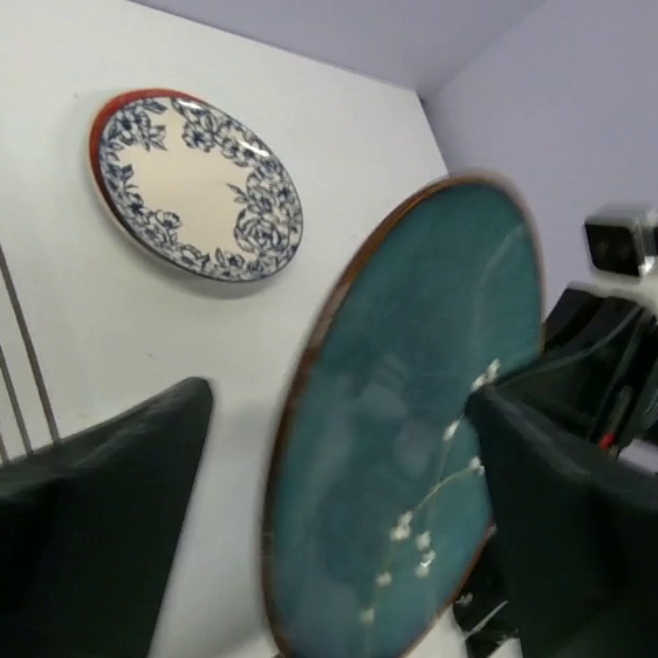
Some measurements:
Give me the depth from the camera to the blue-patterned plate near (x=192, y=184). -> 56.7cm
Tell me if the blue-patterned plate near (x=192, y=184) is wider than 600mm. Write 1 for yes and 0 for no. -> 0
